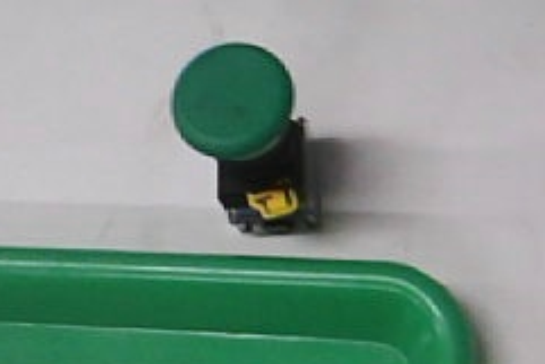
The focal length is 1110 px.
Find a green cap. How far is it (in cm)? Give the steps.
Position in the image: (236, 89)
Edges: (172, 101), (292, 101)
Apparent size = 292 − 172 = 120 px
Actual size ≈ 3.7 cm
Distance from the camera = focal length × actual size ÷ apparent size = 1110 × 3.7 ÷ 120 = 34.2 cm
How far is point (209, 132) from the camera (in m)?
0.331
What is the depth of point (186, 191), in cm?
40.9
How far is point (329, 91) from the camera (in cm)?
42.0
